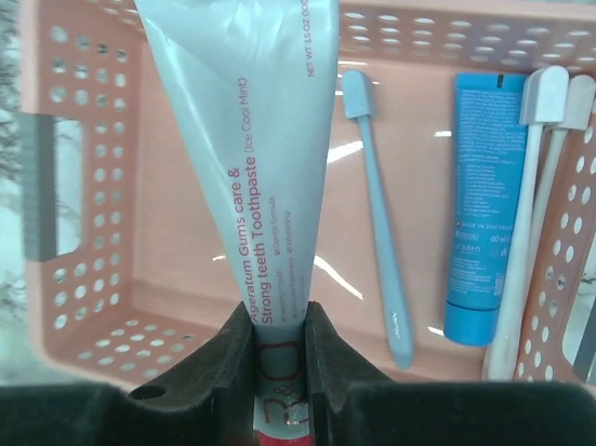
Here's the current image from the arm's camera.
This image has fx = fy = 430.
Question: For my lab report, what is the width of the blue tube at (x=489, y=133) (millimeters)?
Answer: Somewhere near 31 mm.

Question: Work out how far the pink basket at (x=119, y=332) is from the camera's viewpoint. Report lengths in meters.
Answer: It's roughly 0.287 m from the lens.

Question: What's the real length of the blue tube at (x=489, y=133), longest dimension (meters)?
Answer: Around 0.149 m long.

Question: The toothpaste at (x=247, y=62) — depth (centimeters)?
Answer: Depth: 10.1 cm.

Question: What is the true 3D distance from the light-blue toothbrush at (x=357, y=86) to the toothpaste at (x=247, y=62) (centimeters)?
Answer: About 14.5 cm apart.

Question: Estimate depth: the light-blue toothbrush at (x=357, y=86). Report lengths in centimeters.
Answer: Looks like 23.2 cm.

